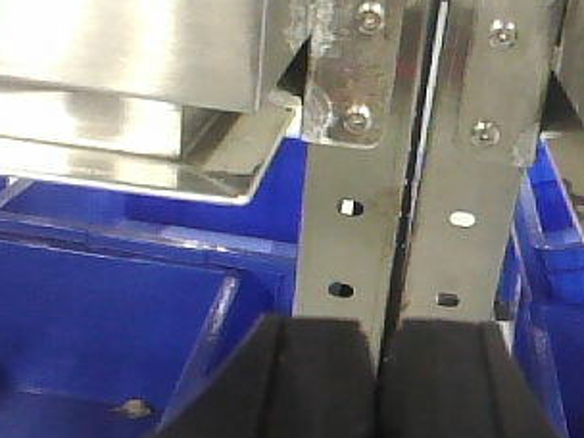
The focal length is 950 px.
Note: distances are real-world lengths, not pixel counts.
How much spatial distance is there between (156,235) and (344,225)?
0.608 metres

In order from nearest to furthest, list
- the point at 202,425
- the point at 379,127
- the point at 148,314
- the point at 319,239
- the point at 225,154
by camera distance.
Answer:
the point at 202,425 → the point at 225,154 → the point at 379,127 → the point at 319,239 → the point at 148,314

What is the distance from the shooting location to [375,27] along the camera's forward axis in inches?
16.90

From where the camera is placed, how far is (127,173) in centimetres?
32.5

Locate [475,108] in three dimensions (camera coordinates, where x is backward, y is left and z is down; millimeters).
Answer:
(-439, -86, -52)

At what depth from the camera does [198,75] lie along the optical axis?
29.2 cm

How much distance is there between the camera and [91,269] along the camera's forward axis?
0.995 metres

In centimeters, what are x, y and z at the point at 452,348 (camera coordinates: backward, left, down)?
(-10.7, -1.8, 1.5)

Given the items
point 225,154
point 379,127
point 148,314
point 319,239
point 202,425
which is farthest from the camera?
point 148,314

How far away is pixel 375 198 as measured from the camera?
0.482 meters

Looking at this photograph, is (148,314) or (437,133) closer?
(437,133)

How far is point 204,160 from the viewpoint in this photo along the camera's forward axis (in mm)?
346

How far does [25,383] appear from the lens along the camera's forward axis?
1.043 meters

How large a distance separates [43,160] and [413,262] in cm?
22.5

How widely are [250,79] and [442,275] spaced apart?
0.766 feet

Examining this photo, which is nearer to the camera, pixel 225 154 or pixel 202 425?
pixel 202 425

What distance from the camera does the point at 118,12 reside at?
284 millimetres

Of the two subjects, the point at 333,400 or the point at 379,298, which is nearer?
the point at 333,400

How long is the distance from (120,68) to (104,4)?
0.020m

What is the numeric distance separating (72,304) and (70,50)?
0.751 m

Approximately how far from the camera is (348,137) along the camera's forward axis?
0.459m

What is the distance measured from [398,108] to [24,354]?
69.5 centimetres

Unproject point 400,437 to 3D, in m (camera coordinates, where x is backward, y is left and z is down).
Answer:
(-0.091, -0.010, 0.021)
